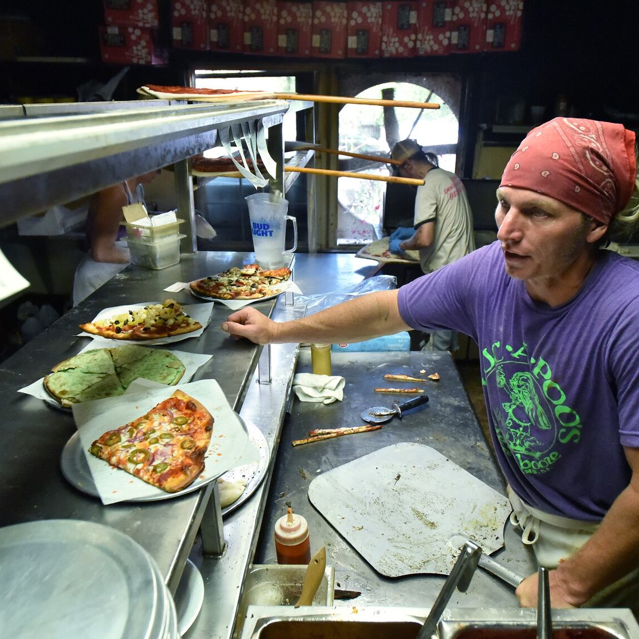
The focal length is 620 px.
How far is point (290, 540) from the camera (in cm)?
135.9
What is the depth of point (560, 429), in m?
1.398
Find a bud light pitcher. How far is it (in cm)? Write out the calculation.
Pixel: (269, 228)
Edges: (265, 192), (275, 268)
Apparent size = sqrt((275 - 265)**2 + (268 - 192)**2) = 77 px
True size ~ 25.2 cm
Distance from the camera = focal length * true size / apparent size = 620 * 25.2 / 77 = 202.9 cm
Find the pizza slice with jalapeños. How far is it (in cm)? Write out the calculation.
Pixel: (161, 443)
Edges: (96, 456), (213, 428)
Apparent size = sqrt((213 - 96)**2 + (456 - 428)**2) = 120 px
True size ~ 21.0 cm
Distance from the camera = focal length * true size / apparent size = 620 * 21.0 / 120 = 108.5 cm
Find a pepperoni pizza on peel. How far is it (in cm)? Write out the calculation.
Pixel: (201, 93)
Edges: (136, 89), (275, 95)
Apparent size = sqrt((275 - 136)**2 + (95 - 89)**2) = 139 px
True size ~ 38.2 cm
Distance from the camera = focal length * true size / apparent size = 620 * 38.2 / 139 = 170.4 cm
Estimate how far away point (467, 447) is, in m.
1.946
